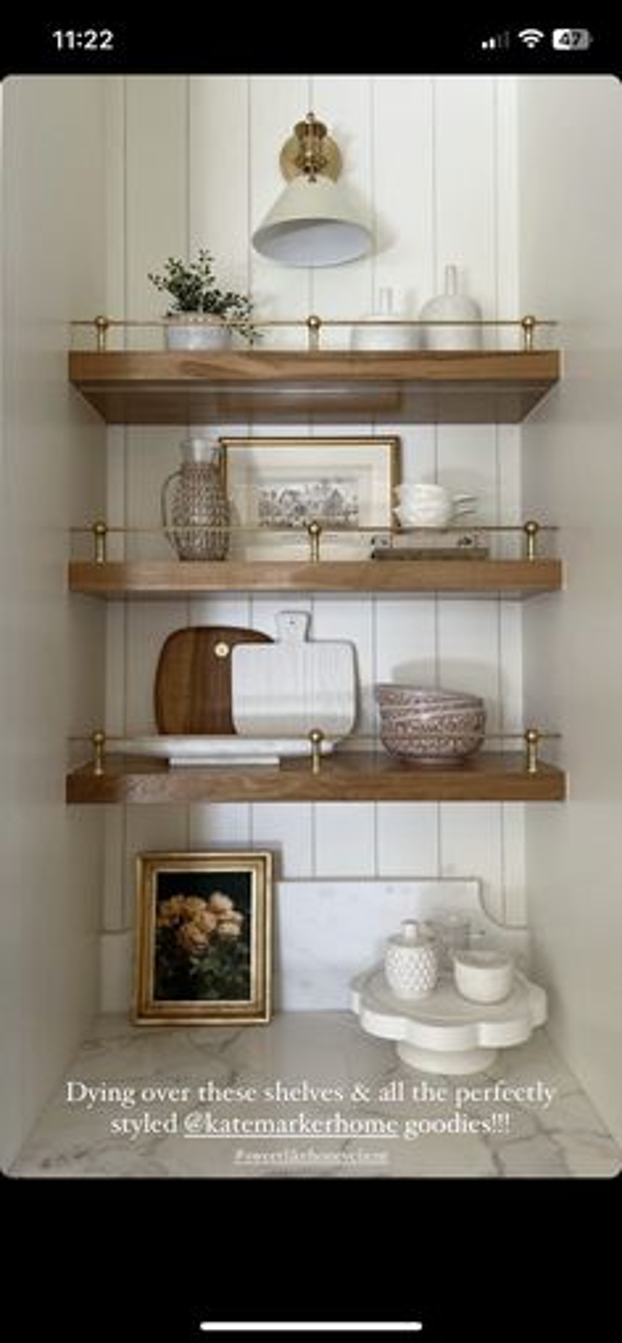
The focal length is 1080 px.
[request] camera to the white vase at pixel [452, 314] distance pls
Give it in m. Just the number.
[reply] 1.885
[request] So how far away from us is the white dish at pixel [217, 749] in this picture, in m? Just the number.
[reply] 1.857
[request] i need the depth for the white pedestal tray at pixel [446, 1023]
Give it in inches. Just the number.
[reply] 66.5
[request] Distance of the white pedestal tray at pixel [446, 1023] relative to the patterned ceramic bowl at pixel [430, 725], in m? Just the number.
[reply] 0.472
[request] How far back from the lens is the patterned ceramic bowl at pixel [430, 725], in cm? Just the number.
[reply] 178.4
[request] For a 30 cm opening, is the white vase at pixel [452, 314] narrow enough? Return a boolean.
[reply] true
